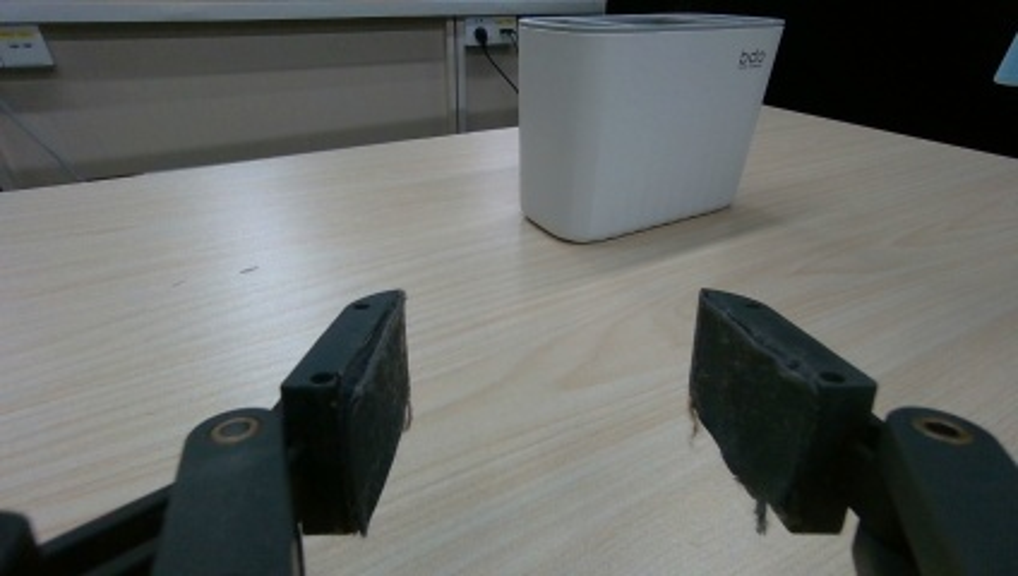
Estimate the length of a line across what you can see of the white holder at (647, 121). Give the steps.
Physical size ≈ 14.4 cm
Opposite edges: (519, 129), (755, 129)
Apparent size = 755 − 519 = 236 px
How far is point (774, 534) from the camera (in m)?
0.14
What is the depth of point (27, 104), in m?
1.14
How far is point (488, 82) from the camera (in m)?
1.67
